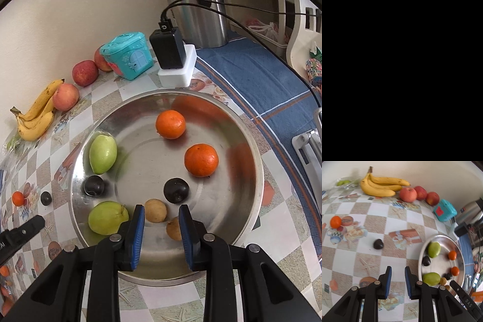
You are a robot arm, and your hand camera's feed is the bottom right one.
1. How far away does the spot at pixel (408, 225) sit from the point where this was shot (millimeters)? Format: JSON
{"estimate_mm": 241}
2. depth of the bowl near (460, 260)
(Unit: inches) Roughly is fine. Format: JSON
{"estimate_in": 9}
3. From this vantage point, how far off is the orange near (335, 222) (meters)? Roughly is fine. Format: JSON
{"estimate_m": 0.15}
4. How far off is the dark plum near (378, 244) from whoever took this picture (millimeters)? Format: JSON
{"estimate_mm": 172}
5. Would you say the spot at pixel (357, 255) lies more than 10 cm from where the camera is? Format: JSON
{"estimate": true}
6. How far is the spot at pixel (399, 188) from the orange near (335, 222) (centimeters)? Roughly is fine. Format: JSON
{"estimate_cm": 28}
